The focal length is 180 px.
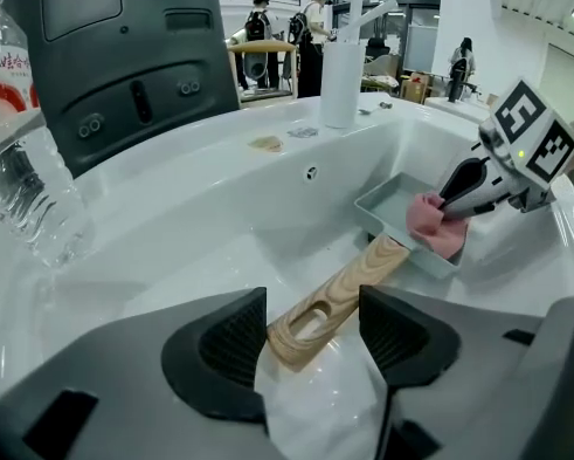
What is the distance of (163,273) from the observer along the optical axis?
154 mm

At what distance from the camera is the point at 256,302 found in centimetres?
8.8

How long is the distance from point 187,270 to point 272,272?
8.2 centimetres

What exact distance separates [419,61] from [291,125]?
5.35 metres

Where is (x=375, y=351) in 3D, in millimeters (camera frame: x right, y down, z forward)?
(42, 64, 75)

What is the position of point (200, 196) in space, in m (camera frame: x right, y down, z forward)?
(-0.076, -0.028, 0.147)

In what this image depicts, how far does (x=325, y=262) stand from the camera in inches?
9.74

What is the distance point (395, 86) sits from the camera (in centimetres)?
102.5

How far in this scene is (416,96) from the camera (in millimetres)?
2446

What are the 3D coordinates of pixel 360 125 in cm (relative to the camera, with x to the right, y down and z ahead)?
(11.1, -15.9, 22.4)

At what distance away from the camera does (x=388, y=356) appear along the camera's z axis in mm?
65

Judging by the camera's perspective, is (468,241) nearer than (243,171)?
No

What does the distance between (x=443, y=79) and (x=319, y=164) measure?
16.119 ft

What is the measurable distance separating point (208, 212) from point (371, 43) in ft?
12.88

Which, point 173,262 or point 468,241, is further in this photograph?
point 468,241

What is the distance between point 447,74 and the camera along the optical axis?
1970 millimetres

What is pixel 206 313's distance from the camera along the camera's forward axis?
69 millimetres

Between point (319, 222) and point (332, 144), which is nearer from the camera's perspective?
point (332, 144)

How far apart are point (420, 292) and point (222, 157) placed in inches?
11.86

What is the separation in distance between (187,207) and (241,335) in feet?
0.38

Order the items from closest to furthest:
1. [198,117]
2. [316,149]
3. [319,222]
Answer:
1. [316,149]
2. [319,222]
3. [198,117]

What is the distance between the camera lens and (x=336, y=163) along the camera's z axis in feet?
0.73

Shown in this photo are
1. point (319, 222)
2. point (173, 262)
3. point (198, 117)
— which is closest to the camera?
point (173, 262)
